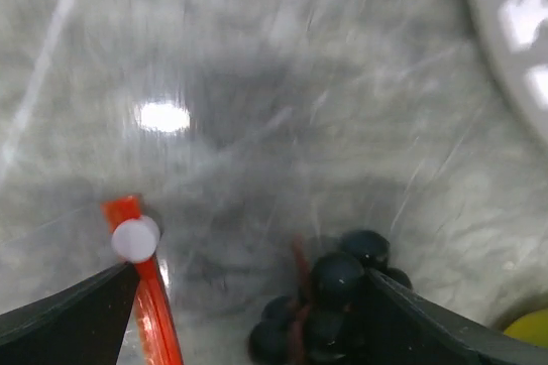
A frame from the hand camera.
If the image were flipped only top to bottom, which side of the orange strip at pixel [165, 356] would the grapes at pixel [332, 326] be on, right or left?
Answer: Right
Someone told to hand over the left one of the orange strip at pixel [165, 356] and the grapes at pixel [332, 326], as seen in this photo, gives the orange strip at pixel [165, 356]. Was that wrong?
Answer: No
